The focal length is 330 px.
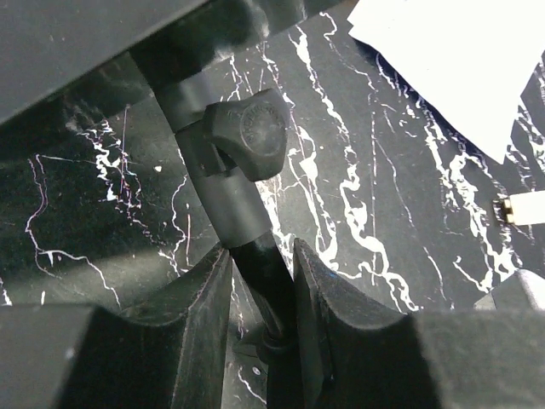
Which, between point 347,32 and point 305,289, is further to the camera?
point 347,32

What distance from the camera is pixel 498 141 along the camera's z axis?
35.6 cm

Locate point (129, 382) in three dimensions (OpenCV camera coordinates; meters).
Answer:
(-0.012, 0.015, 0.029)

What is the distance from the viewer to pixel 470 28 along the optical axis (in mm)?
381

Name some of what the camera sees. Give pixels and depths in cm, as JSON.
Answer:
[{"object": "knob", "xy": [249, 134], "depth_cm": 9.7}]

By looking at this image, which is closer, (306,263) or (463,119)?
(306,263)

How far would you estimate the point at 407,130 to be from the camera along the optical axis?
0.33 metres

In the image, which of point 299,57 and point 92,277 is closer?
point 92,277

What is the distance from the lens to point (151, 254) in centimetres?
22.8

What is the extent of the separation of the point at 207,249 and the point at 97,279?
7.4cm

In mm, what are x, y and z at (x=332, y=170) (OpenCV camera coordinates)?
(57, -32, 289)

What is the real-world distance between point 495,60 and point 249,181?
419 mm

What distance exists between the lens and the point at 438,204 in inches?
12.82

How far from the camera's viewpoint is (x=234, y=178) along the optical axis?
4.40 inches

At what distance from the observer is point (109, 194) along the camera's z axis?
22.5cm

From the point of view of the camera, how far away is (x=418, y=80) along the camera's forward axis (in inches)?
13.20

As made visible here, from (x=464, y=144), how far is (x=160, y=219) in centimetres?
31.8

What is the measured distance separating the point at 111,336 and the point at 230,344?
41 mm
